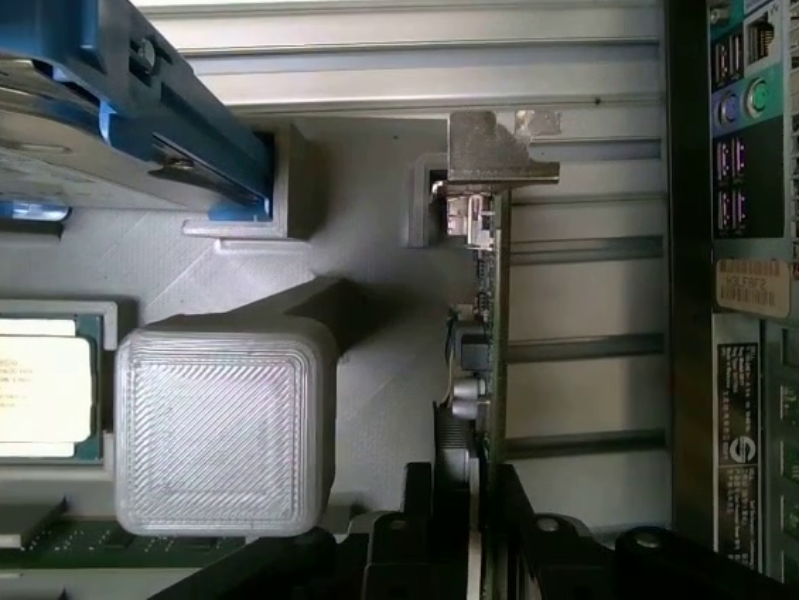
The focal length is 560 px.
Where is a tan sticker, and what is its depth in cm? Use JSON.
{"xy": [753, 292], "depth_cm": 18.3}
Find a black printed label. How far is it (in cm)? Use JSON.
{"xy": [741, 409], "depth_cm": 20.8}
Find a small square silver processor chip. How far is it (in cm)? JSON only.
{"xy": [28, 389], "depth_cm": 19.5}
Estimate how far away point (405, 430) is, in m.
0.217
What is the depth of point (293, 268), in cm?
21.3
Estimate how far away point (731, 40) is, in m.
0.189
